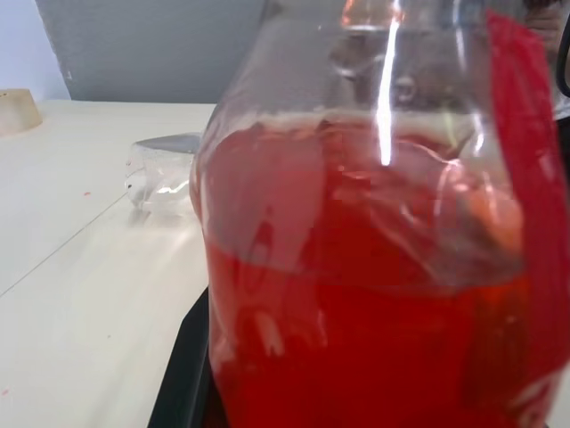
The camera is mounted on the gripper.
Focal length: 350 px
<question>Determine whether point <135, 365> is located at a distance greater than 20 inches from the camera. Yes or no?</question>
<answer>no</answer>
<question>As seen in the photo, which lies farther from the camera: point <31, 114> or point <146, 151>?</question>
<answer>point <31, 114></answer>
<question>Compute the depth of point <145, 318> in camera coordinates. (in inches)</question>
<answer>approx. 8.2 inches</answer>
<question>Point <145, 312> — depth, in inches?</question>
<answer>approx. 8.4 inches</answer>
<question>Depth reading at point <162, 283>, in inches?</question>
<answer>approx. 9.2 inches</answer>
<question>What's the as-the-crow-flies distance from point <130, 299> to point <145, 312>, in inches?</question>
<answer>approx. 0.7 inches</answer>
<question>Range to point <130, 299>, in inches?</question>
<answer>approx. 8.8 inches</answer>
